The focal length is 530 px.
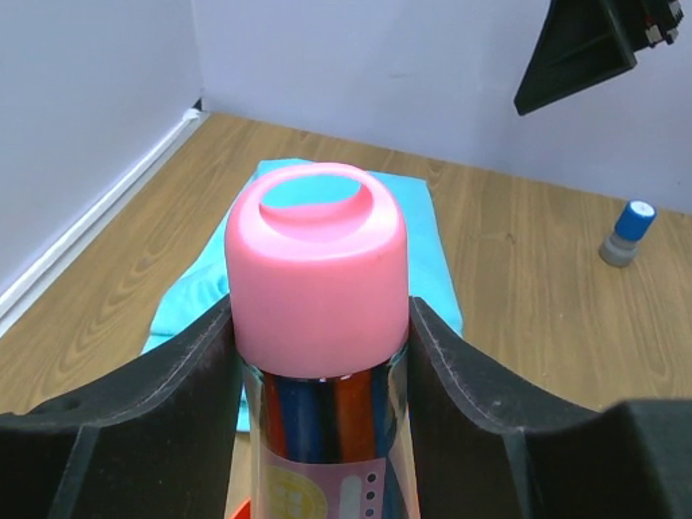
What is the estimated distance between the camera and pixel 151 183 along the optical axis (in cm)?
55.8

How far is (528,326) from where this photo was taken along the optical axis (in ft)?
1.507

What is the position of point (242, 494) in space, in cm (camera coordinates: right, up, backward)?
(-6.6, -15.0, -34.0)

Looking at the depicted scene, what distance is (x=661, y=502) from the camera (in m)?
0.032

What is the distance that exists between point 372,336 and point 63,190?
47.2cm

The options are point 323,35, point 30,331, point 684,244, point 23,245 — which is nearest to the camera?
point 30,331

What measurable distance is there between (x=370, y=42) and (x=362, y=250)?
56.7 centimetres

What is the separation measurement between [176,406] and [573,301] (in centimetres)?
46.4

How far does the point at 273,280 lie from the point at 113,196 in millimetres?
499

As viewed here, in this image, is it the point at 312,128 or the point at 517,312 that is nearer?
the point at 517,312

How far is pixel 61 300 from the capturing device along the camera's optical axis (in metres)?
0.438

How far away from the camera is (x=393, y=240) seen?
0.110m

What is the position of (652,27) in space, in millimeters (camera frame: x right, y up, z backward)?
(186, 140, -310)

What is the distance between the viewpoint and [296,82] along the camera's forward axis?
26.31 inches

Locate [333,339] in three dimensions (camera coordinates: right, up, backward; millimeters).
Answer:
(-2, -16, -109)

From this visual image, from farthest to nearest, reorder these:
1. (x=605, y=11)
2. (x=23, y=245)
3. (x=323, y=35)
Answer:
(x=323, y=35), (x=23, y=245), (x=605, y=11)

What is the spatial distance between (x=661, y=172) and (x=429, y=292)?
0.376 m

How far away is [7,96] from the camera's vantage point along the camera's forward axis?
40.1 cm

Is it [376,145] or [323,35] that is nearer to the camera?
[323,35]

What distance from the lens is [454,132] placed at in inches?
25.98

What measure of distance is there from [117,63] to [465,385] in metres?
0.549

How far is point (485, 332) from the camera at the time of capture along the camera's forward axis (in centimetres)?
44.9

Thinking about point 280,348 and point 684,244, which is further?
point 684,244
